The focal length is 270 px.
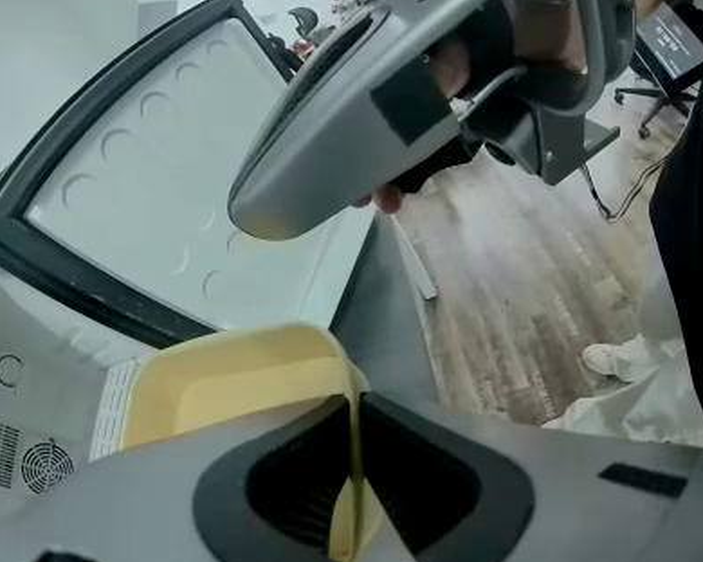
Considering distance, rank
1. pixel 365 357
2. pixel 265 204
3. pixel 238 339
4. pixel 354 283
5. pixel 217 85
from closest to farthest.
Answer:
pixel 265 204 → pixel 238 339 → pixel 217 85 → pixel 365 357 → pixel 354 283

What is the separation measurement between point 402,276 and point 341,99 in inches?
17.51

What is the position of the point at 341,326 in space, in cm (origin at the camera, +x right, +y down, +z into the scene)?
(-1.8, 8.4, 49.5)

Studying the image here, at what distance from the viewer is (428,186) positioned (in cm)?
167.5

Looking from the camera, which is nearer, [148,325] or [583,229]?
[148,325]

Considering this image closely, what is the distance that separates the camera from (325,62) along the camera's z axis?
8.9 cm

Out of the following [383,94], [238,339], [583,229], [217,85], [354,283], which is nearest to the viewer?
[383,94]

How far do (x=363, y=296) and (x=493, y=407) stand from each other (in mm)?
799

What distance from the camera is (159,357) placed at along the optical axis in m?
0.16

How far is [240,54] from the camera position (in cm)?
28.5

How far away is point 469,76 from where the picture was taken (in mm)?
67

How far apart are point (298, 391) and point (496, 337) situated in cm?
110.5

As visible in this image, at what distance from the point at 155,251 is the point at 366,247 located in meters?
0.40

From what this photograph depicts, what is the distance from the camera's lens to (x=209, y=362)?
0.528ft

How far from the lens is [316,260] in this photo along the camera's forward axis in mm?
460

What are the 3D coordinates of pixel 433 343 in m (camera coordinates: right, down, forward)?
(0.361, 0.276, 1.165)

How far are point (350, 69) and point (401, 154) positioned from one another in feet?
0.09

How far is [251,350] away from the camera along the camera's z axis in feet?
0.50

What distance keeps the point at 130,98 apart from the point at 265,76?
0.19m

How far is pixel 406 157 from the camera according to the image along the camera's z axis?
7.6 cm

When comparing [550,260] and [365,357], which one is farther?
[550,260]

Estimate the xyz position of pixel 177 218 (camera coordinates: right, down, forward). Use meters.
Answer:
(-0.197, -0.069, 0.272)

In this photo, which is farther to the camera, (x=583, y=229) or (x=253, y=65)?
(x=583, y=229)
